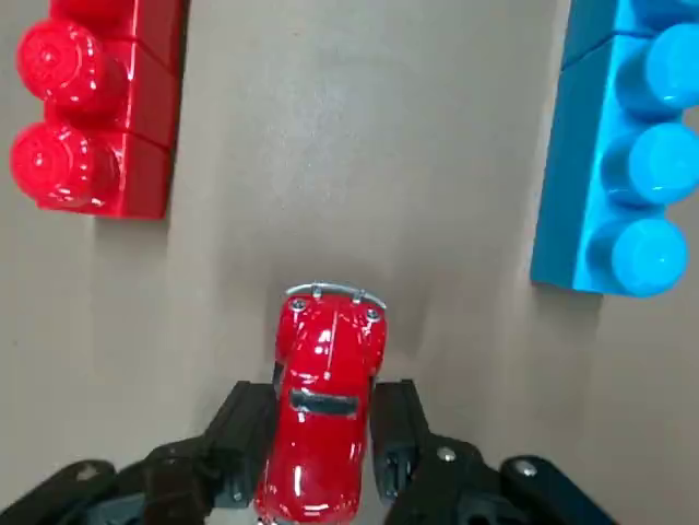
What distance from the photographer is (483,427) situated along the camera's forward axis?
0.199 metres

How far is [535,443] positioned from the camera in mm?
201

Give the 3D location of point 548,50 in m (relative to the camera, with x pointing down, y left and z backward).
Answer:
(-0.095, -0.086, -0.185)

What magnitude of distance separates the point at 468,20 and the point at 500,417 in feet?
0.591

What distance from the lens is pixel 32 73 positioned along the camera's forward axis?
0.129 m

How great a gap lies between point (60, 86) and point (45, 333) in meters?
0.114

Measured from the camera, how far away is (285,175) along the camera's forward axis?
0.186 metres

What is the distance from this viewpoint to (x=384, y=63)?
18.3 cm

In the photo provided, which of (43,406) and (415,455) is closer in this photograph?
(415,455)

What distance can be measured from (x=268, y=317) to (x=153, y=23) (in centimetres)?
12.4

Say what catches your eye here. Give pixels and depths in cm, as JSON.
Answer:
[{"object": "toy car", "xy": [318, 465], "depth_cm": 12.9}]

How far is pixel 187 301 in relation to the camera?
189 millimetres

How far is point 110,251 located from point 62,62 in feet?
0.267

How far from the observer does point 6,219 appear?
18.3cm

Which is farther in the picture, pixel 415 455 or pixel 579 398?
pixel 579 398

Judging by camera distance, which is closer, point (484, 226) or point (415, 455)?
point (415, 455)

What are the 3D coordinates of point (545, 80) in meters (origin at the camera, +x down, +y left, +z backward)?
(-0.083, -0.085, -0.186)

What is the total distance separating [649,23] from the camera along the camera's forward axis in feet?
0.487
